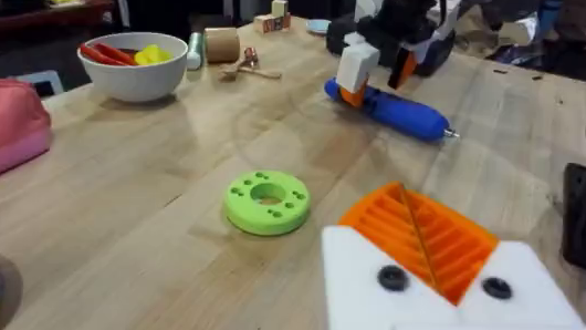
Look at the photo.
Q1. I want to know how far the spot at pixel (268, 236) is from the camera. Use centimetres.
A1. 39.9

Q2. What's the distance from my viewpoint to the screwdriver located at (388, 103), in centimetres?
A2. 58.2

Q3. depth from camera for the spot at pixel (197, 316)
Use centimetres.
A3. 32.1

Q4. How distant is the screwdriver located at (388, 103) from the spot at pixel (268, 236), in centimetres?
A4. 29.3

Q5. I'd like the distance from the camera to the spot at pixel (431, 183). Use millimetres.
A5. 490

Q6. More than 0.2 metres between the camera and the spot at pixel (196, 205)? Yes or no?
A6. yes

